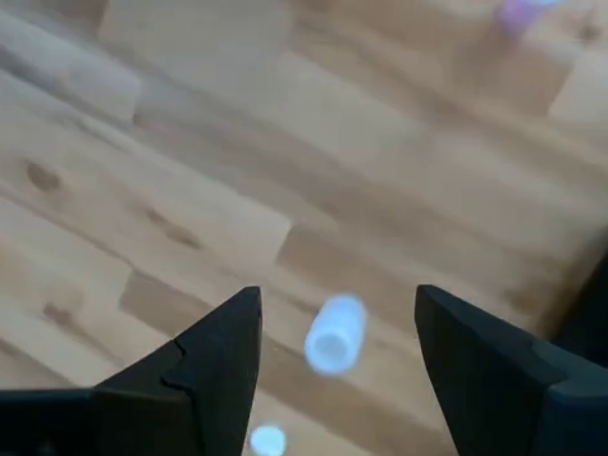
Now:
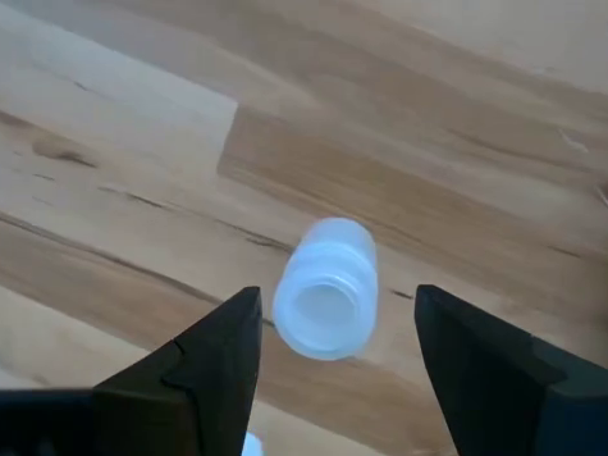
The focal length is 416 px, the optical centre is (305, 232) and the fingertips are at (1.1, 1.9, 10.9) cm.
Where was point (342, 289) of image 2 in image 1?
[342, 340]
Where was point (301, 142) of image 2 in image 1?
[328, 249]
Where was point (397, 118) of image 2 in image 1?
[385, 241]
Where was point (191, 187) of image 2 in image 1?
[258, 267]
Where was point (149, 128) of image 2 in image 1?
[237, 230]
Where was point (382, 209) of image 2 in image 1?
[372, 292]
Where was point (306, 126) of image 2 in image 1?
[332, 239]
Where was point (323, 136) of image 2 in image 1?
[341, 246]
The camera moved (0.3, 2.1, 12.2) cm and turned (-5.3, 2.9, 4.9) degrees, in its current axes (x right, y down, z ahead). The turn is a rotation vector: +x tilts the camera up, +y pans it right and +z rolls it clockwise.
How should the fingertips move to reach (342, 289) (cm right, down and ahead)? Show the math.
Same point in image 1: (342, 340)
Lens distortion: small
Corrected for the turn = (342, 340) rotated by (5.3, -2.9, -4.9) degrees = (328, 297)
Disparity in x = 328 - 342 = -14 px
Pixels from centre = 328 - 305 = 23 px
Depth = (focal length * move right - pixels from centre * move ahead) / disparity = (416 * 0.3 - 23 * 12.2) / (-14) = (124.8 - 280.6) / (-14) = -155.8 / (-14) = 11.1 cm
Right of the camera = (x - centre x) * depth / focal length = (342 - 305) * 11.1 / 416 = 1.0 cm
Down from the camera = (y - centre y) * depth / focal length = (289 - 232) * 11.1 / 416 = 1.5 cm
Offset = (right, down, depth) - fingertips = (1.0, 1.5, 11.1) - (1.1, 1.9, 10.9) = (-0.1, -0.4, 0.2) cm
Between the fingers? yes
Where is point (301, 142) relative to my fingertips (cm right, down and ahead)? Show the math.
Same point in image 1: (328, 249)
Lens distortion: small
Corrected for the turn = (328, 249) rotated by (5.3, -2.9, -4.9) degrees = (307, 209)
Disparity in y = 209 - 142 = 67 px
Pixels from centre = 209 - 232 = -23 px
Depth = (focal length * move down - pixels from centre * move ahead) / disparity = (416 * 2.1 - (-23) * 12.2) / 67 = (873.6 - (-280.6)) / 67 = 1154.2 / 67 = 17.2 cm
Right of the camera = (x - centre x) * depth / focal length = (301 - 305) * 17.2 / 416 = -0.2 cm
Down from the camera = (y - centre y) * depth / focal length = (142 - 232) * 17.2 / 416 = -3.7 cm
Offset = (right, down, depth) - fingertips = (-0.2, -3.7, 17.2) - (1.1, 1.9, 10.9) = (-1.3, -5.6, 6.3) cm
Between the fingers? no
